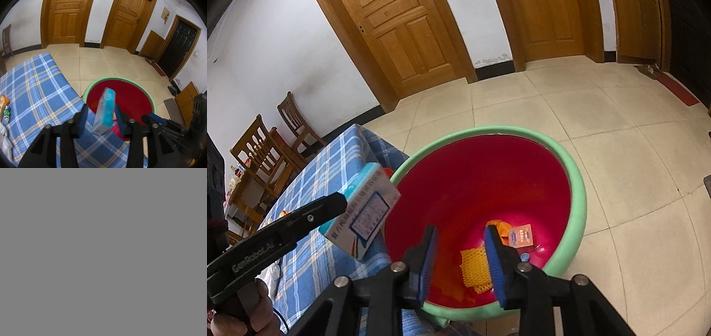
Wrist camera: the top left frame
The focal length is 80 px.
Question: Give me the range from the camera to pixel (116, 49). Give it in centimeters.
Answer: 188.1

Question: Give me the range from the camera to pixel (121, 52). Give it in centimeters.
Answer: 185.3

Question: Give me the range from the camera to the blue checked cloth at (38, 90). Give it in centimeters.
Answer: 16.3

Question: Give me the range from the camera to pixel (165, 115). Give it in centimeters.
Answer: 89.1

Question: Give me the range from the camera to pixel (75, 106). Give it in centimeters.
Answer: 16.8

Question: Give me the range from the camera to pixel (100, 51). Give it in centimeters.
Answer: 156.5

